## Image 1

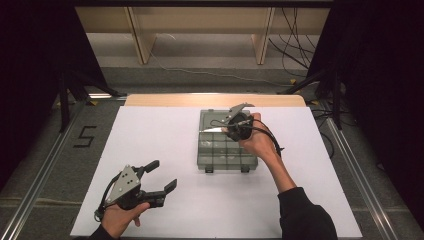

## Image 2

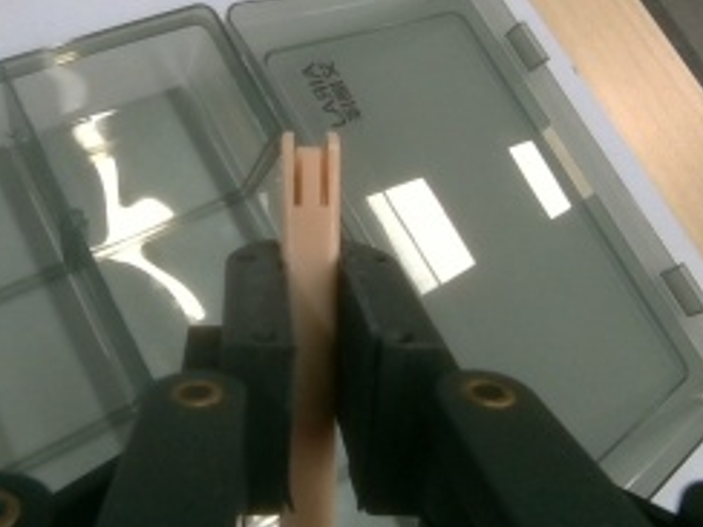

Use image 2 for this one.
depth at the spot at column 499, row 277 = 9.5 in
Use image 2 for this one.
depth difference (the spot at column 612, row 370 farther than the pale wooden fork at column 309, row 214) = 6.4 in
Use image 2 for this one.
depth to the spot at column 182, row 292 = 7.7 in
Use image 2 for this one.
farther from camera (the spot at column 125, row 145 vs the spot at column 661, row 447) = The spot at column 661, row 447
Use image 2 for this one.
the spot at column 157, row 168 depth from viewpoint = 8.0 in
